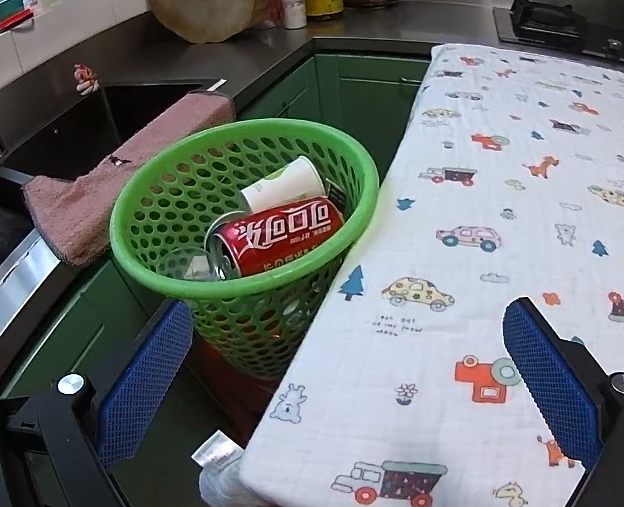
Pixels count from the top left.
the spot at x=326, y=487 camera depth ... 187 mm
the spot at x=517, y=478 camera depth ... 168 mm
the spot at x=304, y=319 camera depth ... 368 mm
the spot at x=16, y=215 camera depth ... 503 mm
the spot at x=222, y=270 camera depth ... 320 mm
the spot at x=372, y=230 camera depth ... 322 mm
